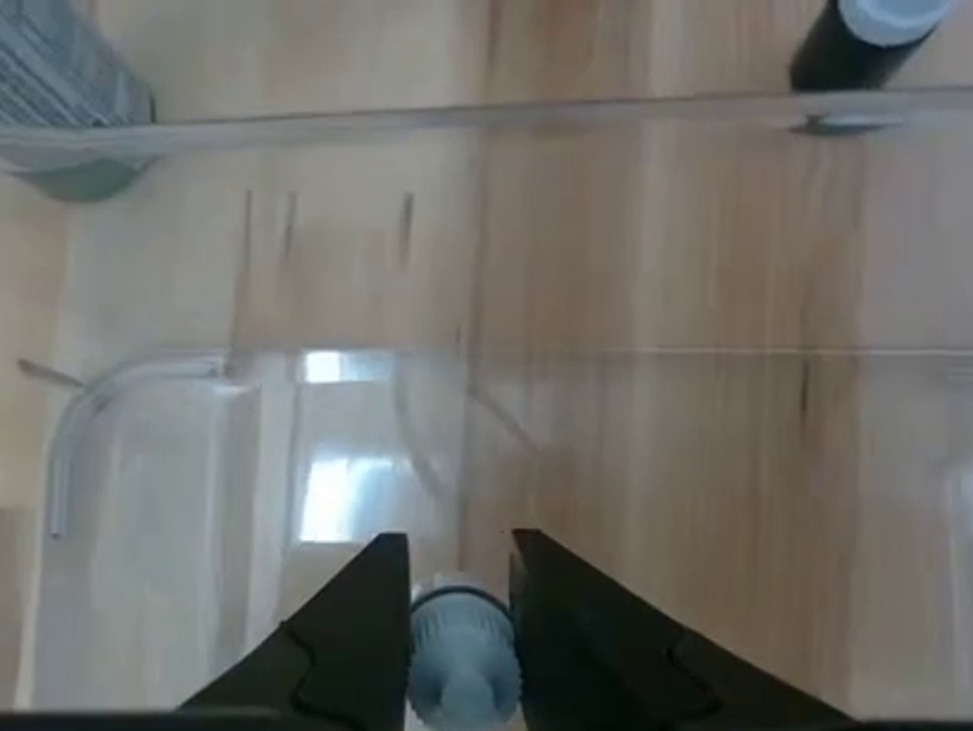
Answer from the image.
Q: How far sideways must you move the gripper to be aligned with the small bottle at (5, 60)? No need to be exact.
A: Something like 8 cm to the left.
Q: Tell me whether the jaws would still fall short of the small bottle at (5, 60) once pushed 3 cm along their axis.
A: yep
